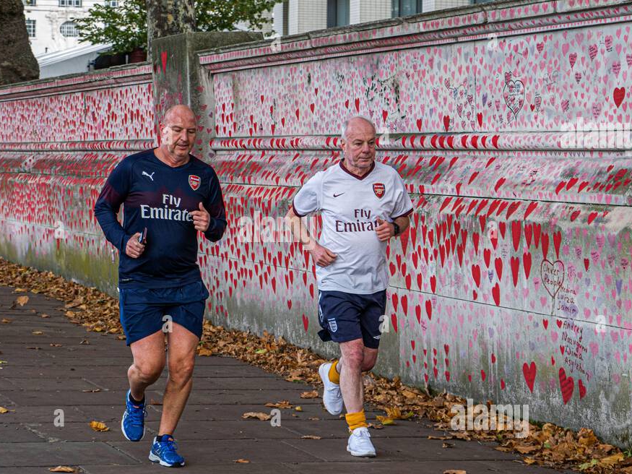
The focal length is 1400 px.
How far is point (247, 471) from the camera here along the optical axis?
6.76 metres

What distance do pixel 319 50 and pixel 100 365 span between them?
9.52 ft

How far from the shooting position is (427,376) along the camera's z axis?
29.5 ft

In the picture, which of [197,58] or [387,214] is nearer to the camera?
[387,214]

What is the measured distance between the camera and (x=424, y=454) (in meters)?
7.37

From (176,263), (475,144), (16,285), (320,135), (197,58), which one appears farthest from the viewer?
(16,285)

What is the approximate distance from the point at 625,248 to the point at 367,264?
1.34 meters

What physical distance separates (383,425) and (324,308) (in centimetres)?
98

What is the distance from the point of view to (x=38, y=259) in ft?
54.6

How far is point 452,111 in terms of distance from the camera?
902 centimetres

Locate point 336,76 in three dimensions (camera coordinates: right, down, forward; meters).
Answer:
(0.16, -1.19, 10.44)

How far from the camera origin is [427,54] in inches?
365

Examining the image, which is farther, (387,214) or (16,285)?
(16,285)

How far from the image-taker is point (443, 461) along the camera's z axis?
7.19 metres

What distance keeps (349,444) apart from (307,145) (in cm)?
400

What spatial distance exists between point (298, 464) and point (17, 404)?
7.02 ft

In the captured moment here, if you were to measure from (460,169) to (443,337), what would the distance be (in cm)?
106

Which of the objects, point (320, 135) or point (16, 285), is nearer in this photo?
point (320, 135)

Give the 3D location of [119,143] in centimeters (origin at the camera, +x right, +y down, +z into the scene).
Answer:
(-203, -97, 1445)

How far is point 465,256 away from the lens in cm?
860

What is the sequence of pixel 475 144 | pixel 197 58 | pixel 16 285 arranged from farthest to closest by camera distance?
pixel 16 285 > pixel 197 58 > pixel 475 144

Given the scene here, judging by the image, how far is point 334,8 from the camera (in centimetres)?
5190

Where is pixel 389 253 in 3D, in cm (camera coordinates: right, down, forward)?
(50, 11, 947)
